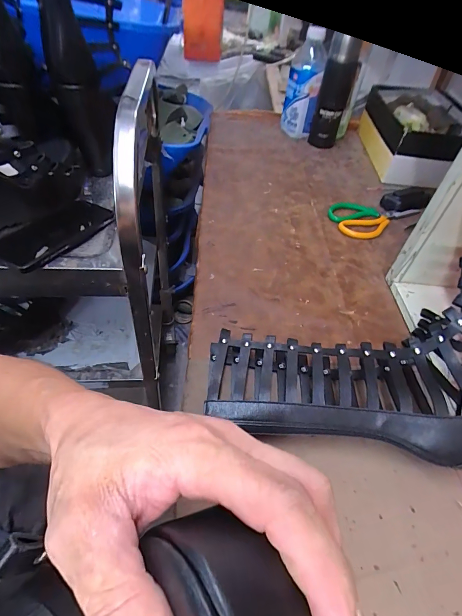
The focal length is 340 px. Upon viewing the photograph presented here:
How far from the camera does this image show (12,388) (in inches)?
9.25

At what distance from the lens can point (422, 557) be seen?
0.953 ft

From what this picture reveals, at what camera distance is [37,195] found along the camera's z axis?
45.4 centimetres

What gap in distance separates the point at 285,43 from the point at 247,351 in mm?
1495

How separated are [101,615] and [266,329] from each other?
0.36 metres

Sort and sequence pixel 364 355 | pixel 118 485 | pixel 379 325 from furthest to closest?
pixel 379 325 → pixel 364 355 → pixel 118 485

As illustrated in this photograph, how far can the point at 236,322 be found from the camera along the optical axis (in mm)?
442

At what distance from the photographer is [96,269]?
0.43 metres

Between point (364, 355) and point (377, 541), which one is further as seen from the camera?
point (364, 355)

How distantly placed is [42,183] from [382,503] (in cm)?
53.2

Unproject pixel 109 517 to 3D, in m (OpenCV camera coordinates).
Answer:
(-0.041, 0.071, 0.115)

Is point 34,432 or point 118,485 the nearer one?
point 118,485

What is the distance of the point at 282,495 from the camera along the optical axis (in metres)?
0.10

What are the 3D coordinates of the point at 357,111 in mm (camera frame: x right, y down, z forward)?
(340, -528, 908)

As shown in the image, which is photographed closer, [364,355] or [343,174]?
[364,355]

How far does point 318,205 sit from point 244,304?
307 mm

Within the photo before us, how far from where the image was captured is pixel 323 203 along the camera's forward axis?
652mm

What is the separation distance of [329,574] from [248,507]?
0.092 ft

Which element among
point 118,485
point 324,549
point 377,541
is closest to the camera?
point 324,549

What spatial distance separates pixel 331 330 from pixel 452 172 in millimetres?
228

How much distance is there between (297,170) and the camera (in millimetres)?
744

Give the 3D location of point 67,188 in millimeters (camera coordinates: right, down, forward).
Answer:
(-224, -164, 462)

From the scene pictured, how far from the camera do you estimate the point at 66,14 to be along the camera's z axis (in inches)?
18.21
